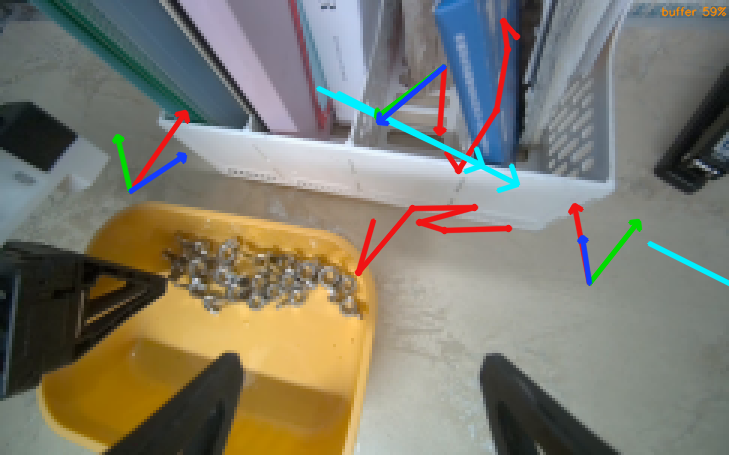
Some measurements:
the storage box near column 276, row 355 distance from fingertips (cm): 17.3
